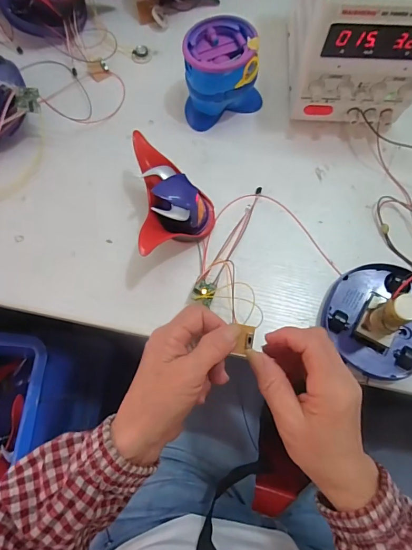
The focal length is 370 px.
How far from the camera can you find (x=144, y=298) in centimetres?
39.0

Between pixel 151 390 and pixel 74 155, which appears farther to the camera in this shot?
pixel 74 155

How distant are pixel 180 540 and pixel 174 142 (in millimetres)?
438

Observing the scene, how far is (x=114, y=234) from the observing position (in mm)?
412

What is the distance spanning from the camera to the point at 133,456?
0.270 meters

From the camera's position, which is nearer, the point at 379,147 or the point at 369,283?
the point at 369,283

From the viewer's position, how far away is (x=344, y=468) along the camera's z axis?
0.857ft

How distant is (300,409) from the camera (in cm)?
27.4

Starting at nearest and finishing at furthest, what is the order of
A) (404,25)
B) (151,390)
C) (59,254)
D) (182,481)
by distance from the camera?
1. (151,390)
2. (404,25)
3. (59,254)
4. (182,481)

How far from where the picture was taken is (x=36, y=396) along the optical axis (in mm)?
493

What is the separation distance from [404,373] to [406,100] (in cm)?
28.9

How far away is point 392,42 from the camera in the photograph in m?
0.344

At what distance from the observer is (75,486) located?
0.263 m

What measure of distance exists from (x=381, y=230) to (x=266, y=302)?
0.506ft

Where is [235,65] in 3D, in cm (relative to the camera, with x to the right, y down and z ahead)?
(3.1, -22.3, 39.4)

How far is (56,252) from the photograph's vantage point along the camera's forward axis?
0.403m

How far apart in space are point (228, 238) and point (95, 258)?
14.8 cm

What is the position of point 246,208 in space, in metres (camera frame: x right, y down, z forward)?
(0.046, -0.075, 0.419)

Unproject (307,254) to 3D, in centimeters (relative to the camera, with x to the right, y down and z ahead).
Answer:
(11.1, -2.3, 40.6)

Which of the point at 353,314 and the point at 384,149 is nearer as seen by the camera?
the point at 353,314

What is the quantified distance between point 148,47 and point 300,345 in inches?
16.83

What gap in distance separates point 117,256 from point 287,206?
20.2 cm

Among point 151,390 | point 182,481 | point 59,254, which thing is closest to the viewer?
point 151,390
